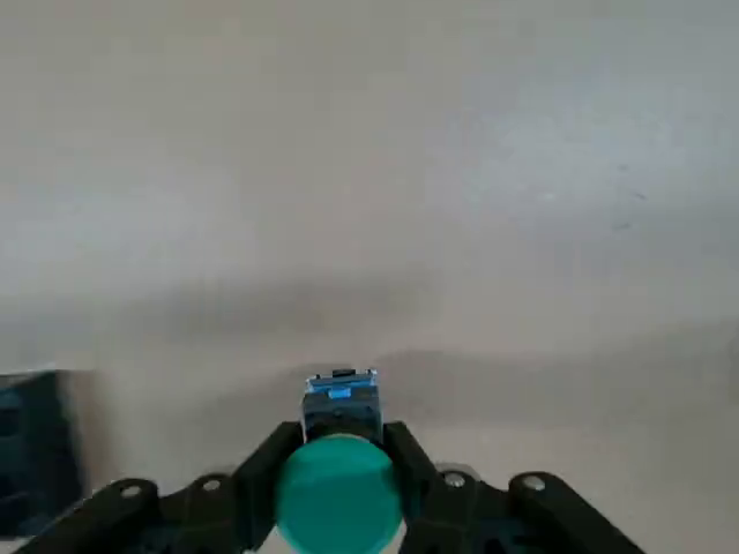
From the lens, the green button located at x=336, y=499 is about 0.11 m away.
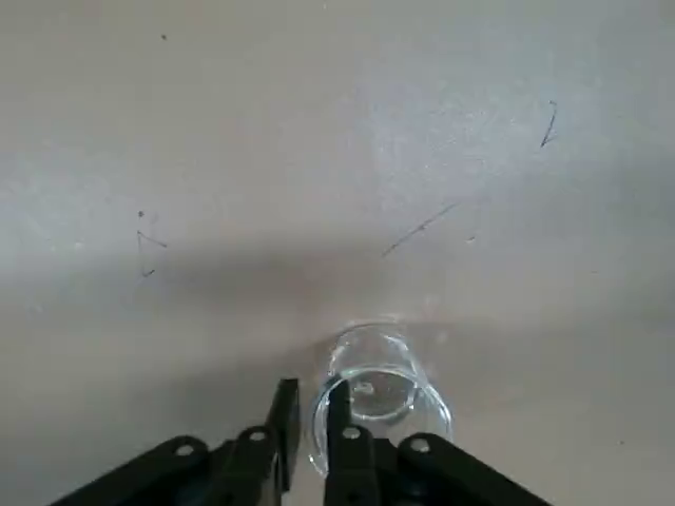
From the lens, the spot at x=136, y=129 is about 0.19 m away.
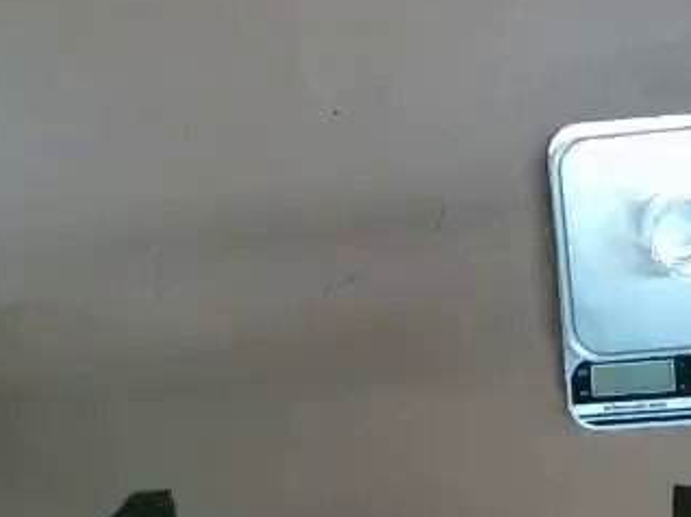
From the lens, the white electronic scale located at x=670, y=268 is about 0.51 m away.
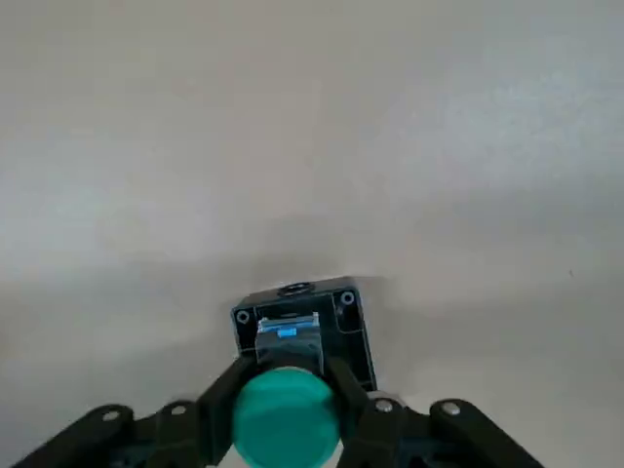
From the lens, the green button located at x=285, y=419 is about 0.13 m away.
